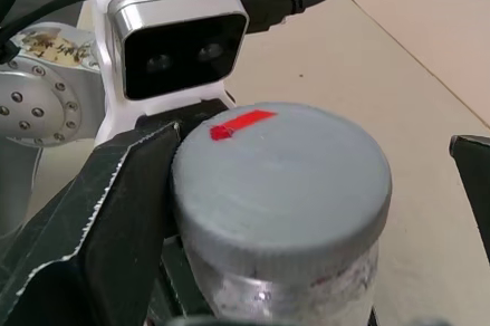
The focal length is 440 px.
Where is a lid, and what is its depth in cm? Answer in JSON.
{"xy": [280, 173], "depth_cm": 8.9}
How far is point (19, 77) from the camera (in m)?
0.217
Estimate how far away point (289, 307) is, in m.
0.082
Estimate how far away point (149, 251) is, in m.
0.077
